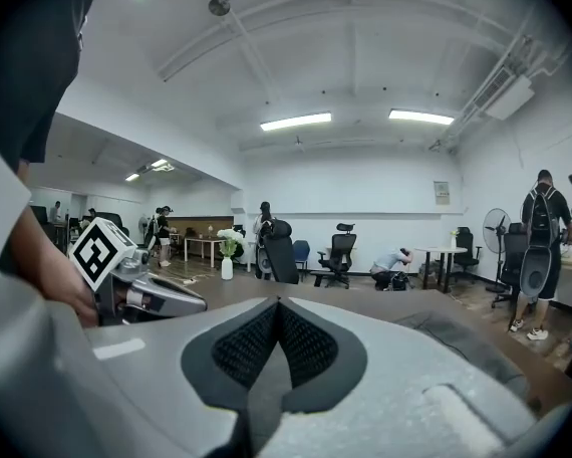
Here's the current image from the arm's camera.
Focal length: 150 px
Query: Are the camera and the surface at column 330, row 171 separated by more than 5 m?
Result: No.
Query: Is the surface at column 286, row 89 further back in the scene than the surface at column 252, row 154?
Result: No.
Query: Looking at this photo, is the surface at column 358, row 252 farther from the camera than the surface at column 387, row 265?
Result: Yes.
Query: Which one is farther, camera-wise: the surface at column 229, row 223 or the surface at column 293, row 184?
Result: The surface at column 229, row 223.
